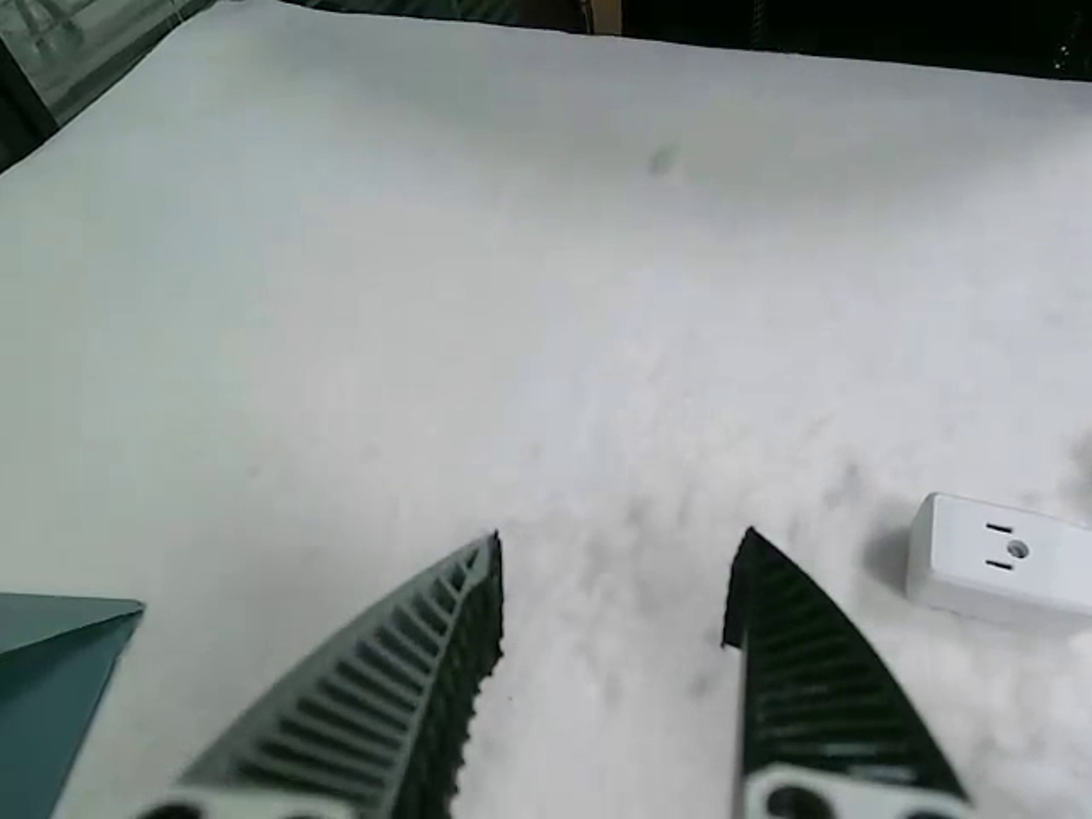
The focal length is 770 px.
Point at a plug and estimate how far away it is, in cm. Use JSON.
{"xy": [987, 562], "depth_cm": 22.0}
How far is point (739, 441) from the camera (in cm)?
27.5
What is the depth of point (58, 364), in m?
0.333
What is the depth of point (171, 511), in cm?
28.0
